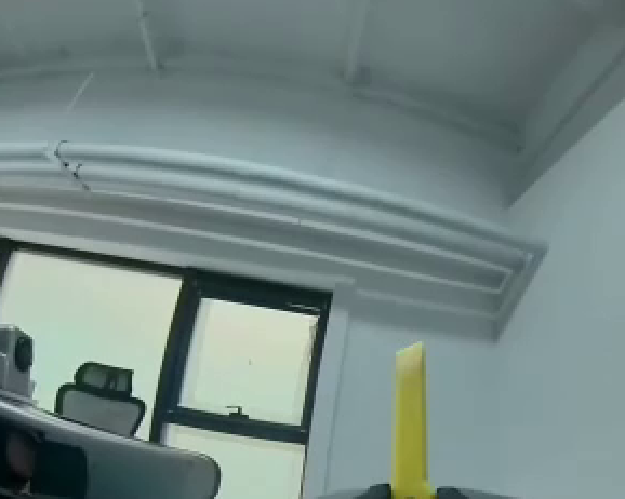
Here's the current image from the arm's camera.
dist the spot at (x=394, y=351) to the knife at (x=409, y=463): 1.91 meters
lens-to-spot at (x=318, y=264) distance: 2.10 meters
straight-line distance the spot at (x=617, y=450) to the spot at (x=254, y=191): 2.10 meters
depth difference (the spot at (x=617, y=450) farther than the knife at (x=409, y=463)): 0.59 meters
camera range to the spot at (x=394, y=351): 1.87 meters
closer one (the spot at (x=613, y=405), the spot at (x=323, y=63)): the spot at (x=613, y=405)
